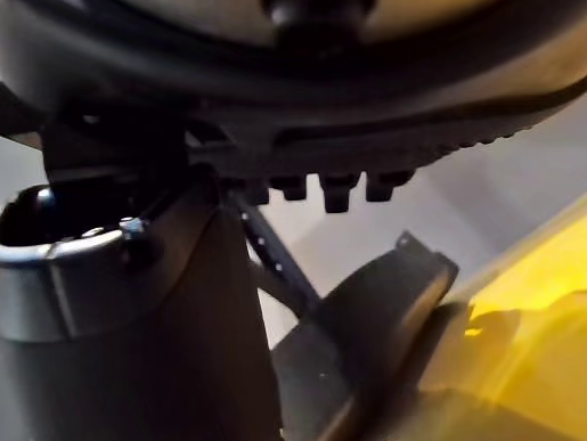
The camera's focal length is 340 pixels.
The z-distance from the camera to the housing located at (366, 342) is 18.4cm.
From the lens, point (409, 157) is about 7.4cm away.
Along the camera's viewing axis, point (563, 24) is 5.0cm out.
